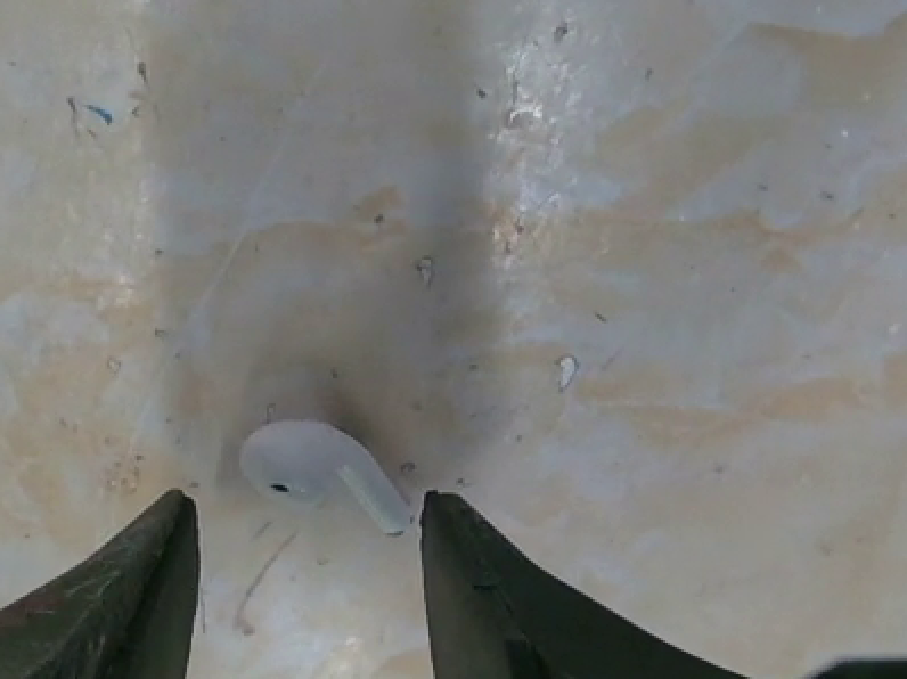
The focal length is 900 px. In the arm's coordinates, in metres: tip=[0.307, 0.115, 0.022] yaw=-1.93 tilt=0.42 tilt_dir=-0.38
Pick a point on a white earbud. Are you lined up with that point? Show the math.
White earbud: at (295, 459)
Where the gripper would land: (314, 489)
Gap right in the picture ≈ -0.003 m
Gap up in the picture ≈ 0.006 m
Picture right, in the arm's axes = (cos(yaw), sin(yaw)) = (cos(-1.93), sin(-1.93)) = (-0.352, -0.936)
Picture up, in the arm's axes = (-sin(yaw), cos(yaw)) = (0.936, -0.352)
Move = gap right * picture right + gap up * picture up = -0.003 * (-0.352, -0.936) + 0.006 * (0.936, -0.352) = (0.007, 0.001) m
Target = tip + move = (0.307, 0.115) + (0.007, 0.001) = (0.314, 0.116) m
Length of the move = sqrt(0.007^2 + 0.001^2) = 0.007 m
Lined up (within 0.02 m)? 0.007 < 0.02, so yes
